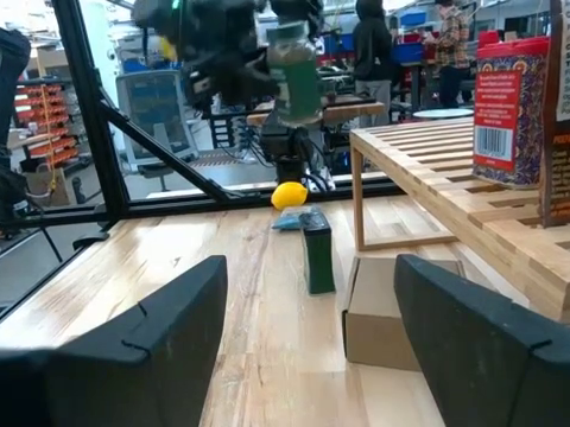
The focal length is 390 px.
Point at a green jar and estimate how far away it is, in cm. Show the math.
Location: (290, 49)
Endpoints: (287, 24), (299, 125)
Span in pixels = sqrt((299 - 287)^2 + (125 - 24)^2) = 102 px
True span ≈ 10.5 cm
Depth = focal length * true span / span in pixels = 390 * 10.5 / 102 = 40.1 cm
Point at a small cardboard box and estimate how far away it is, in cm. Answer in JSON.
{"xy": [377, 343], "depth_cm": 32.5}
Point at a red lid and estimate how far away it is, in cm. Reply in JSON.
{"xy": [527, 46], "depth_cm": 19.6}
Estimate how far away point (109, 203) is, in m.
0.793
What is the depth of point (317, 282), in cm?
44.4
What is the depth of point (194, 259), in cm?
58.1
